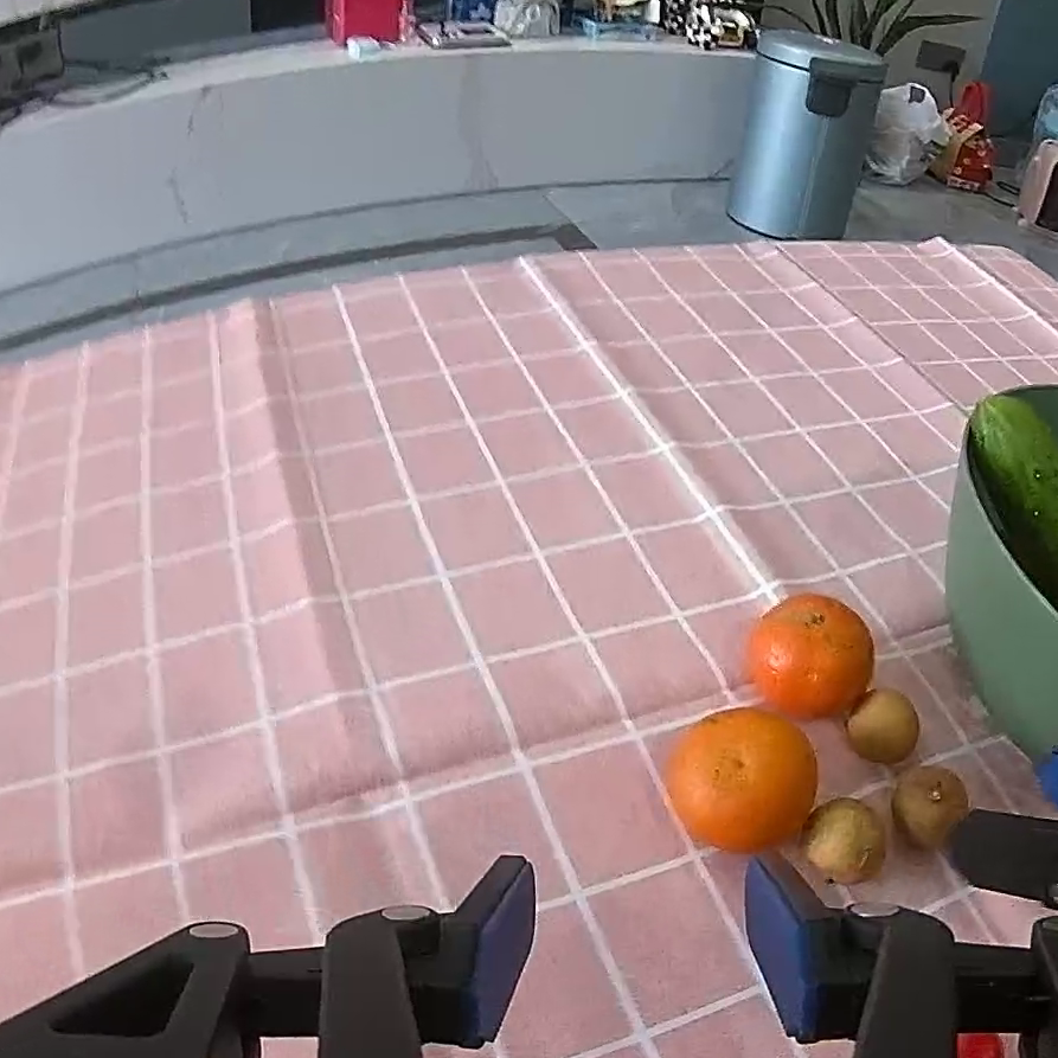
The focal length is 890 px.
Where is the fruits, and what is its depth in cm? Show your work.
Location: (743, 781)
Edge pixels: (667, 798), (818, 764)
Size in pixels = sqrt((818 - 667)**2 + (798 - 764)**2) = 155 px
True size ~ 4.6 cm
Depth = focal length * true size / size in pixels = 890 * 4.6 / 155 = 26.4 cm
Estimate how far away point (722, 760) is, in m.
0.26
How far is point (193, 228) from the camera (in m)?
1.32
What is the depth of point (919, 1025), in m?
0.08
